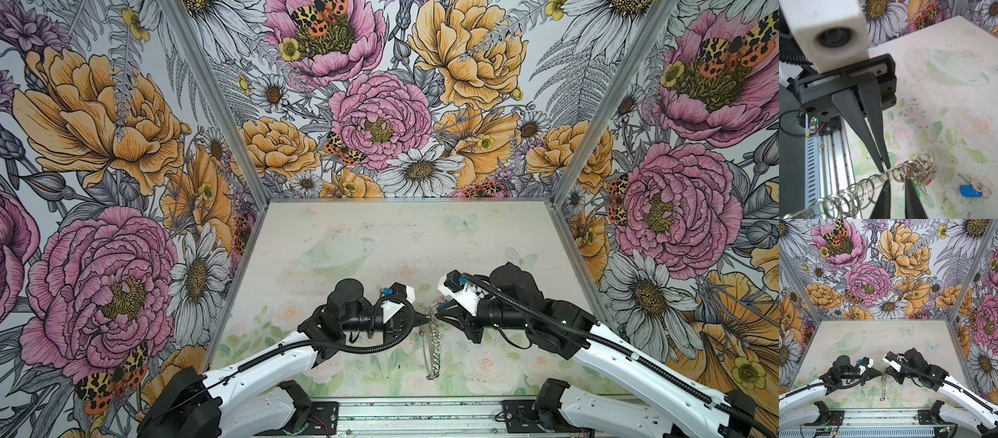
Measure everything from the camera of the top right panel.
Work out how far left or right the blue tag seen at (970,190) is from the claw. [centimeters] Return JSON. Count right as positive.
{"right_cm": 16.6}

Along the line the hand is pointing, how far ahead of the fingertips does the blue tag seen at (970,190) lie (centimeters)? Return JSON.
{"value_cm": 11.2}

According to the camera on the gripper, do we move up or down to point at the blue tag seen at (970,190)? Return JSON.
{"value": "down"}

